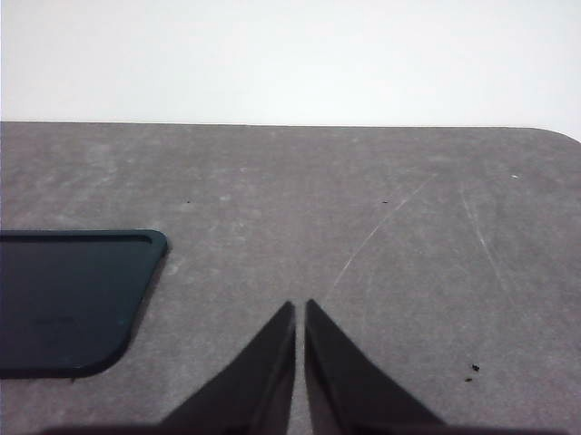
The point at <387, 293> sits 33.1 cm from the camera.
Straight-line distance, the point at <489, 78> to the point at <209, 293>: 57.9 cm.
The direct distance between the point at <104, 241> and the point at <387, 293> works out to 25.7 cm.
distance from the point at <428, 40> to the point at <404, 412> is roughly 66.2 cm
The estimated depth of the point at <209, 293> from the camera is 32.5 cm.
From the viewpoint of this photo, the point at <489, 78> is 66.0 cm away.
